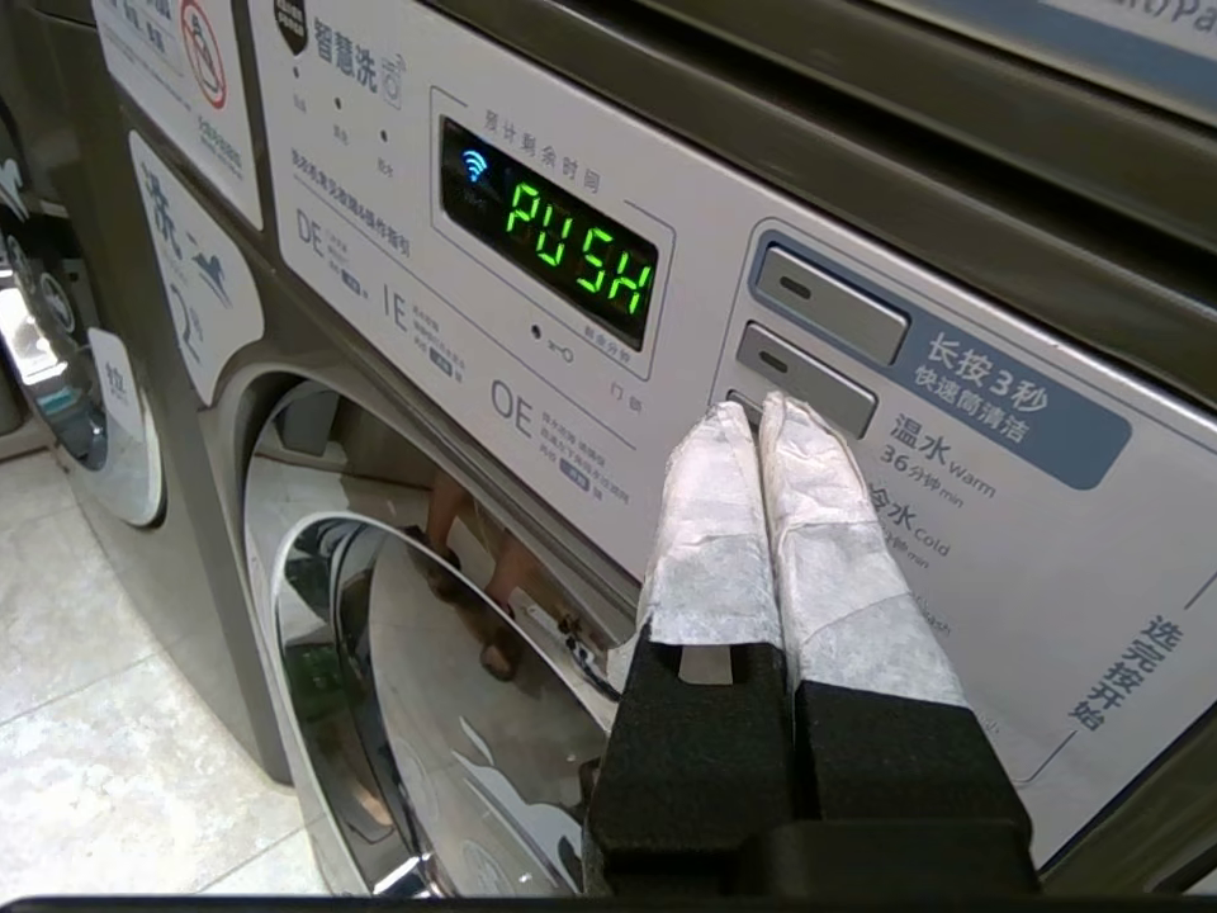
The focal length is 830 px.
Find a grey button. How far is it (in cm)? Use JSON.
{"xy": [804, 377], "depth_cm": 14.4}
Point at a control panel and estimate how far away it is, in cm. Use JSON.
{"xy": [886, 419], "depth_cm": 14.3}
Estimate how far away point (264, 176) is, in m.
0.281
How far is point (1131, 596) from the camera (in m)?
0.131
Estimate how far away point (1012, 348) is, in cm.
12.6
